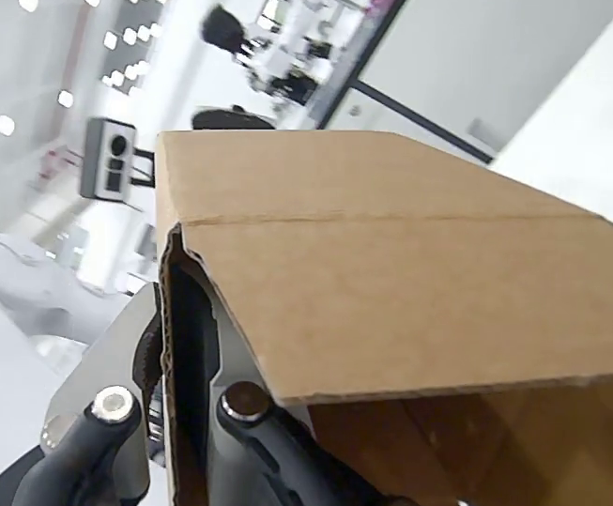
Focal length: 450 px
| nearer item, the point at [390, 40] vs the point at [165, 53] | the point at [390, 40] |
| farther from camera (the point at [96, 465] vs the point at [203, 56]) | the point at [203, 56] |
| depth to the point at [483, 7] | 87 cm |
| the point at [187, 53] depth value | 654 cm |
| the point at [390, 93] distance to camera | 92 cm |
| line length the point at [187, 53] to the point at [390, 40] | 648 cm |
| distance between the point at [390, 93] and the point at [203, 56] | 639 cm |
